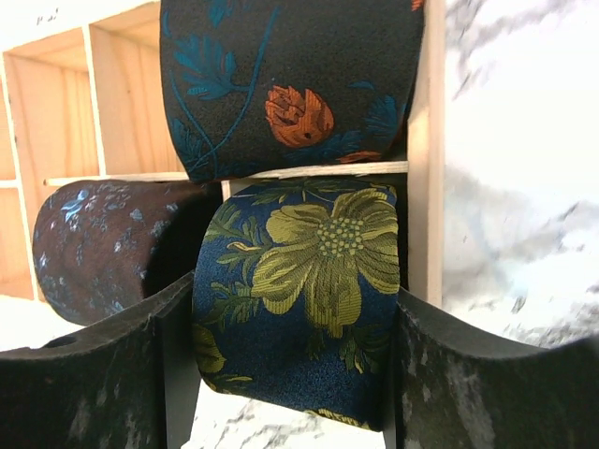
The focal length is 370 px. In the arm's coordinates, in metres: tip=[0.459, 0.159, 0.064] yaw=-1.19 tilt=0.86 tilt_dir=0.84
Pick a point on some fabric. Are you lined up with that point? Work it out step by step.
Fabric: pixel (296, 284)
Going straight down, the gripper lands at: (333, 254)
Gap right in the image ≈ 0.027 m (measured parallel to the ground, though from here the point appears left of the landing spot)
Gap up in the image ≈ 0.010 m (measured parallel to the ground, though from here the point appears below the landing spot)
Image right, in the arm's axes = (cos(yaw), sin(yaw)) = (cos(-1.19), sin(-1.19)) = (0.372, -0.928)
Image up, in the arm's axes = (-sin(yaw), cos(yaw)) = (0.928, 0.372)
Move = gap right × image right + gap up × image up = 0.027 × (0.372, -0.928) + 0.010 × (0.928, 0.372) = (0.019, -0.021) m
Goal = tip + move = (0.459, 0.159) + (0.019, -0.021) = (0.478, 0.138) m
Length of the move = √(0.019² + (-0.021)²) = 0.028 m
Lined up (within 0.02 m)? 0.028 ≥ 0.02, so no
